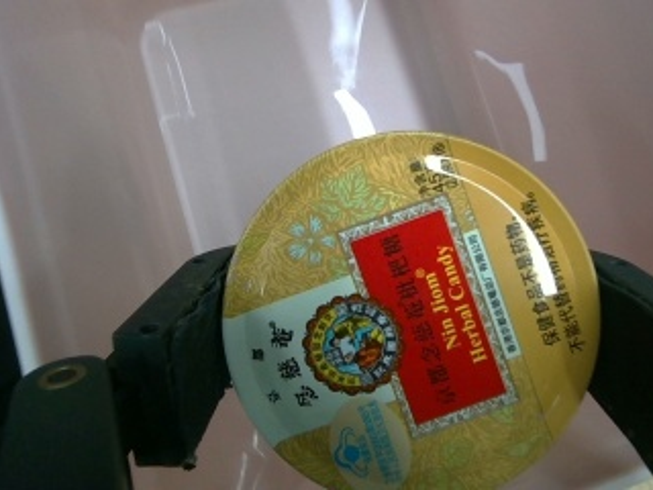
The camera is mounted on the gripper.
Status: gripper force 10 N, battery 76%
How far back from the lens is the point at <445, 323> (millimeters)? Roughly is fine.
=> 77 mm
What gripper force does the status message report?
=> 10 N
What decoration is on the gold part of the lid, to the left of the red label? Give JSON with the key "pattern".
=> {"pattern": "flowers and leaves"}
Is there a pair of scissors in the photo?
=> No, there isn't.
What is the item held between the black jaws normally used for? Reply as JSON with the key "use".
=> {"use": "holding herbal candy"}
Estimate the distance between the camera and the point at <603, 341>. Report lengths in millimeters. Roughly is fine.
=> 79 mm
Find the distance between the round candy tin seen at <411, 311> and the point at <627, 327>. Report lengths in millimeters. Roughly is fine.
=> 37 mm
